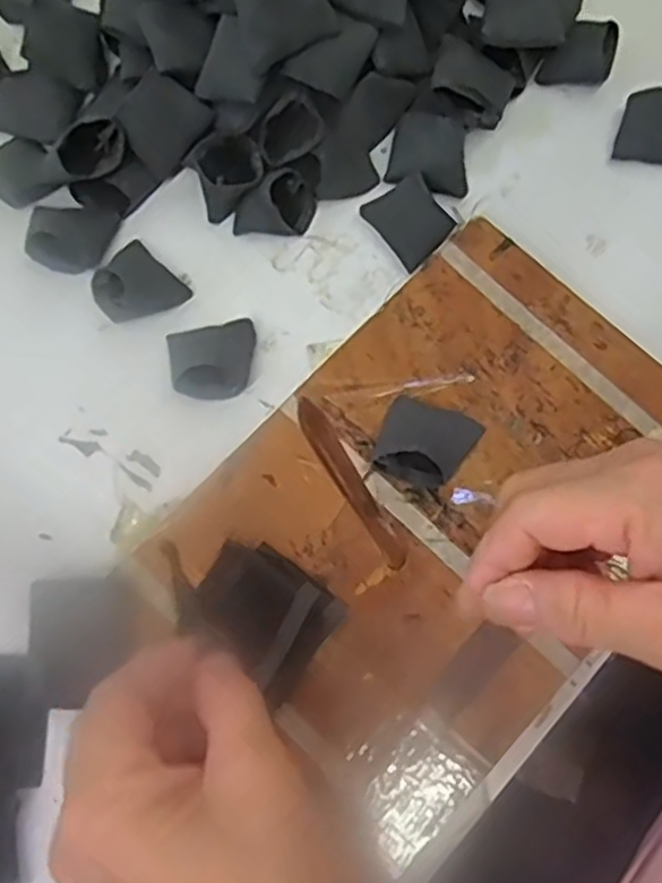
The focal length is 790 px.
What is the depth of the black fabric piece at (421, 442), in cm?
35.3
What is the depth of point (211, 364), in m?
0.37
